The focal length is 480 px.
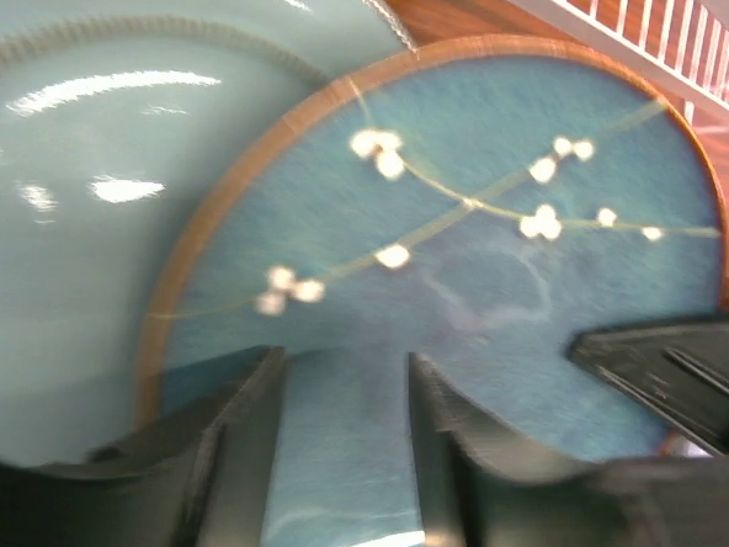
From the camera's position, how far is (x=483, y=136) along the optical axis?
0.14 m

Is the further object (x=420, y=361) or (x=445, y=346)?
(x=445, y=346)

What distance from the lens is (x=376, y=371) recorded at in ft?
0.50

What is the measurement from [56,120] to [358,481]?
0.14m

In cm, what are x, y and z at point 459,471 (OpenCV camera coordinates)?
(1.3, 2.7, 6.5)

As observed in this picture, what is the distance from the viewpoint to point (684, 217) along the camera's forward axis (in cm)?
17.4

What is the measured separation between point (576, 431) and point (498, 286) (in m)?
0.08

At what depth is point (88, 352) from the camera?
0.445 ft

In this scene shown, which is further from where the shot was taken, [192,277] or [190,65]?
[190,65]

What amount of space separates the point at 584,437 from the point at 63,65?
0.22 metres

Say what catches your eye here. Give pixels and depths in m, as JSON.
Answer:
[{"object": "pale plate", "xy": [94, 265], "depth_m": 0.136}]

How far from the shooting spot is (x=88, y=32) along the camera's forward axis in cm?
13.2

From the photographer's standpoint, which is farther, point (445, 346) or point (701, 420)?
point (701, 420)

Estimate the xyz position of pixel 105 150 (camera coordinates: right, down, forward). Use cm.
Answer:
(-7.4, -3.5, 13.8)

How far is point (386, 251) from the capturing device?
144mm

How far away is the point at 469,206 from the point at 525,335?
0.06 metres

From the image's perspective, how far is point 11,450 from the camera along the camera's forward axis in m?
0.13

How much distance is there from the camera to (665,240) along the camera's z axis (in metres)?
0.18
